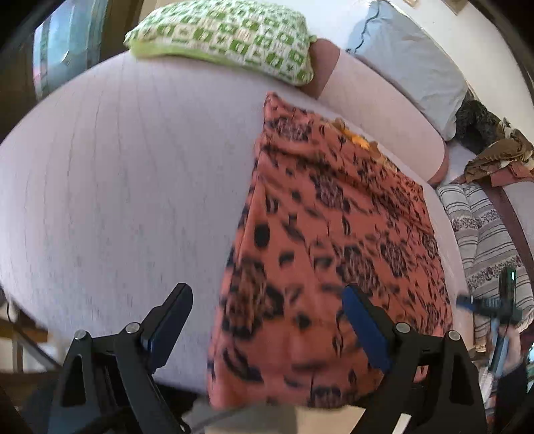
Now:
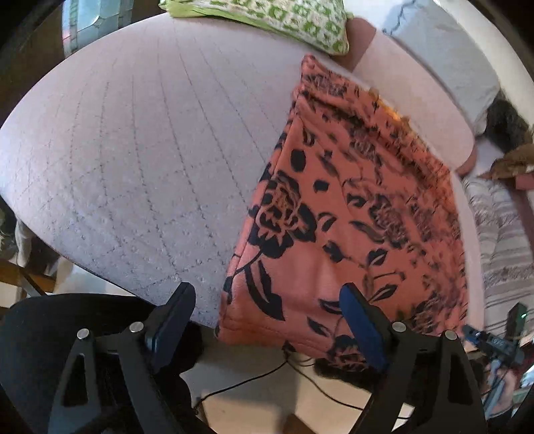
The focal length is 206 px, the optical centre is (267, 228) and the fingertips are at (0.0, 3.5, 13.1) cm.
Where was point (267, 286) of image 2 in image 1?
[244, 362]
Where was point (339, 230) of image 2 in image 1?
[306, 298]
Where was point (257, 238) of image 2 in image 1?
[229, 327]
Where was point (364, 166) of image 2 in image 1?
[331, 218]
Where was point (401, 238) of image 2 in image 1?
[372, 284]
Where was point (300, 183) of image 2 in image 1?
[265, 261]
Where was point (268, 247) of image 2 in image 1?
[240, 331]
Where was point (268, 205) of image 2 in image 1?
[236, 293]
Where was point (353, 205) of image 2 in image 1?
[320, 267]
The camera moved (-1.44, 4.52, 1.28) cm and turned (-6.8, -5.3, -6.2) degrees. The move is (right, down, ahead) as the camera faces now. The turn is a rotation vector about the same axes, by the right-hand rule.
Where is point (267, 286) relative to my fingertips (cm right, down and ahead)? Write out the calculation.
In image 1: (244, 362)
Lens distortion: too large to triangulate
Estimated depth ≈ 12.8 cm
Right of the camera = (x − centre x) × depth / focal length = (267 − 267) × 12.8 / 206 = 0.0 cm
Down from the camera = (y − centre y) × depth / focal length = (286 − 228) × 12.8 / 206 = 3.6 cm
From the fingertips = (right, down, depth) − fingertips = (0.0, 3.6, 12.8) − (0.0, 3.5, 13.1) = (0.0, 0.1, -0.3) cm
Would the fingertips close on that exact spot? yes
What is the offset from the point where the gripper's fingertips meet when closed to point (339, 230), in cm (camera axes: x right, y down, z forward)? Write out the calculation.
In image 1: (306, 298)
Lens distortion: too large to triangulate
Estimated depth ≈ 16.6 cm
Right of the camera ≈ 6.0 cm
Down from the camera ≈ 0.1 cm
From the fingertips = (right, down, depth) − fingertips = (6.0, 0.1, 16.6) − (0.0, 3.5, 13.1) = (6.0, -3.4, 3.5) cm
Would the fingertips close on that exact spot? no
